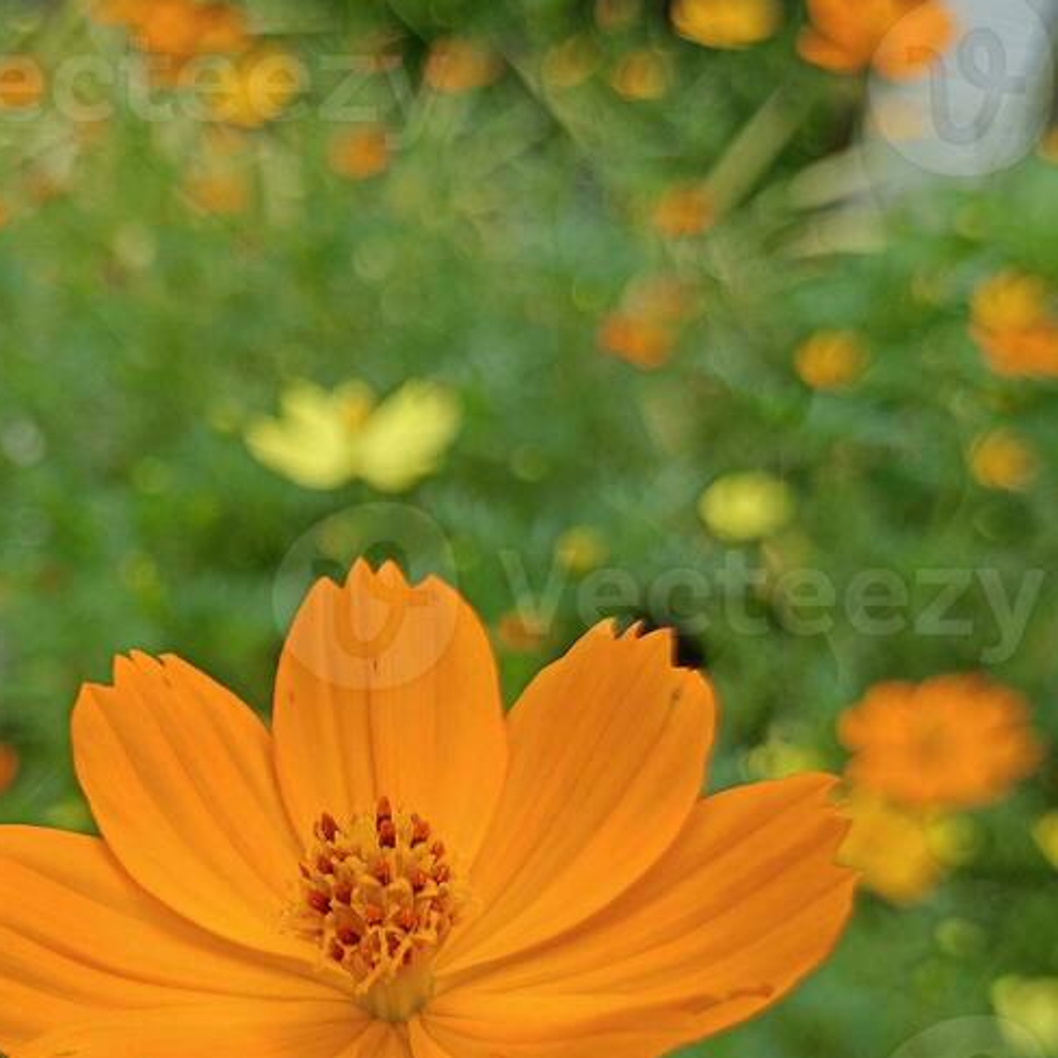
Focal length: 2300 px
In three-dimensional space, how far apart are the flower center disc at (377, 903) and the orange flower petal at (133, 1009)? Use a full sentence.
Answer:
The flower center disc at (377, 903) and the orange flower petal at (133, 1009) are 17 millimetres apart.
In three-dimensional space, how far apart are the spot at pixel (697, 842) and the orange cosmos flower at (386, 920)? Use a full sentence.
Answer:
The spot at pixel (697, 842) and the orange cosmos flower at (386, 920) are 22 millimetres apart.
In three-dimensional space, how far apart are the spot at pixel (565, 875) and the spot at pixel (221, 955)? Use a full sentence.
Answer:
The spot at pixel (565, 875) and the spot at pixel (221, 955) are 23 millimetres apart.
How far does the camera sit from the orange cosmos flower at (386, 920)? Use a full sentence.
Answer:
The range from the camera to the orange cosmos flower at (386, 920) is 148 millimetres.
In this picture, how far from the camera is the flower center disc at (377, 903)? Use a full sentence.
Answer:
The distance from the camera to the flower center disc at (377, 903) comes out to 148 millimetres.
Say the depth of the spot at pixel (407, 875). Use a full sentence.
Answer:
In this image, the depth of the spot at pixel (407, 875) is roughly 150 millimetres.
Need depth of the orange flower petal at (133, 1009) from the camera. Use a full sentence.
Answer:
The image puts the orange flower petal at (133, 1009) at a depth of 145 millimetres.
